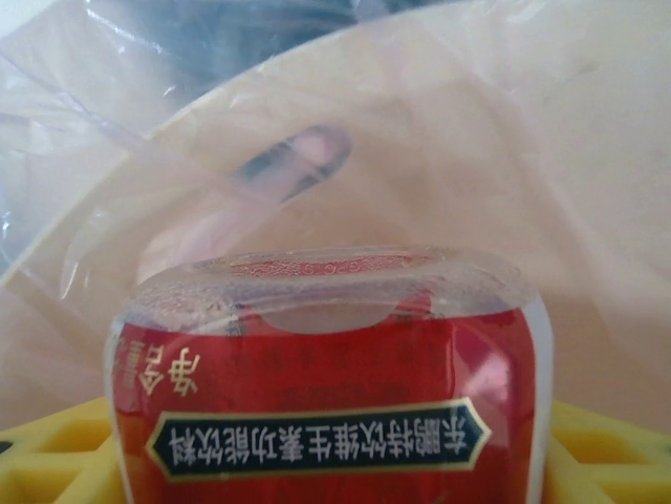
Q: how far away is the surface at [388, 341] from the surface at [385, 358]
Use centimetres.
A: 0.2 centimeters
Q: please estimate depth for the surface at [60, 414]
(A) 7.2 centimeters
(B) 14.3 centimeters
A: (A)
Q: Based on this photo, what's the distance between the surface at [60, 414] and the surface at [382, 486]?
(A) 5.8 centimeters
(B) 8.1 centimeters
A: (A)
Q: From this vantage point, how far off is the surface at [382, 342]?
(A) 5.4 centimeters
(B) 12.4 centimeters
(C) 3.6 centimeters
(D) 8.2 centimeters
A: (A)
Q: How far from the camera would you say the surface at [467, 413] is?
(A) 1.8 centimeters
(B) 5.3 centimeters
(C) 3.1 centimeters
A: (B)
